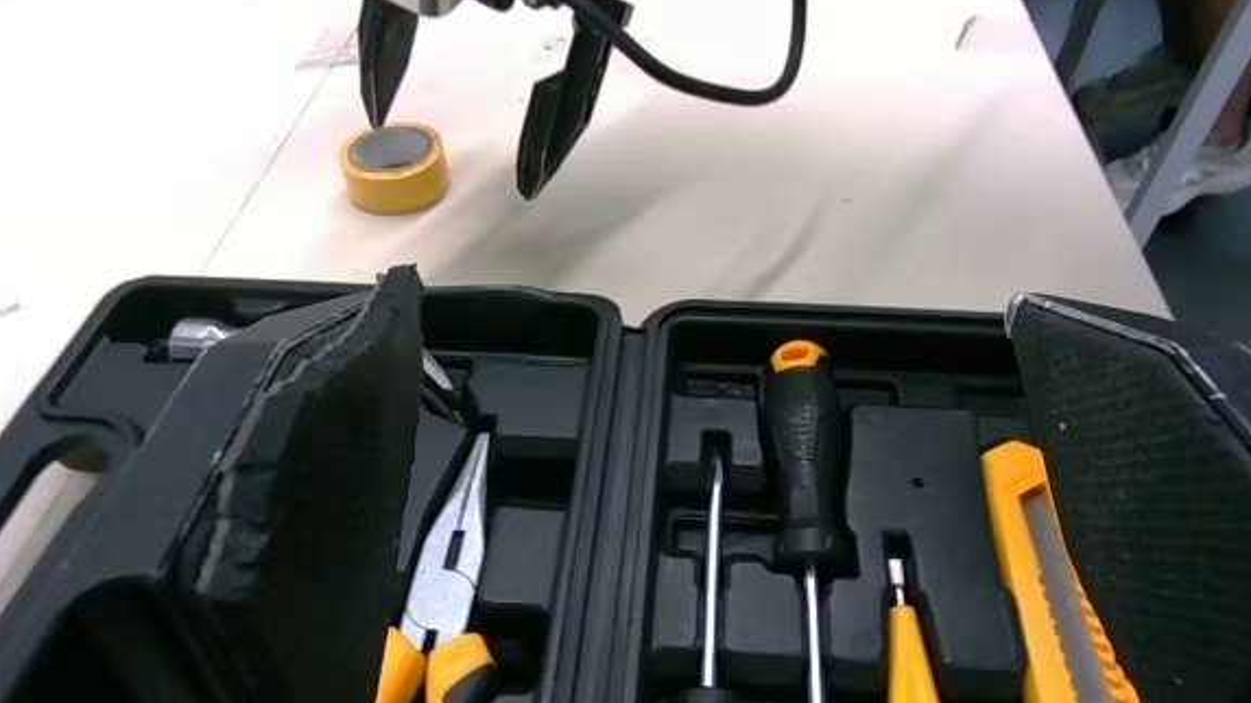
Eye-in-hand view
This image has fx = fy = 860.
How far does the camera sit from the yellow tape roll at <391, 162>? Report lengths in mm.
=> The distance between the lens and the yellow tape roll at <391, 162> is 408 mm.
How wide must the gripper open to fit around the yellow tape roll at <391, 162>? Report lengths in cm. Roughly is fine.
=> Width-wise, the yellow tape roll at <391, 162> comes in at 5 cm.
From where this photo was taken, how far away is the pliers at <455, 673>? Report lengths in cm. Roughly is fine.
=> The range from the camera to the pliers at <455, 673> is 22 cm.
